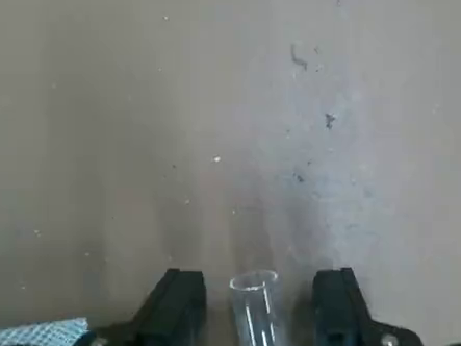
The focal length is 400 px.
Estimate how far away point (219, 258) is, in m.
0.19
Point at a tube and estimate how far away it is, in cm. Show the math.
Position in the image: (260, 327)
Edge pixels: (239, 343), (287, 335)
Apparent size = sqrt((287 - 239)**2 + (343 - 335)**2) = 49 px
Real size ~ 2.2 cm
Distance from the camera = focal length * real size / apparent size = 400 * 2.2 / 49 = 18.0 cm
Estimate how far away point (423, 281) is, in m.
0.19
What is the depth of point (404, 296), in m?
0.19
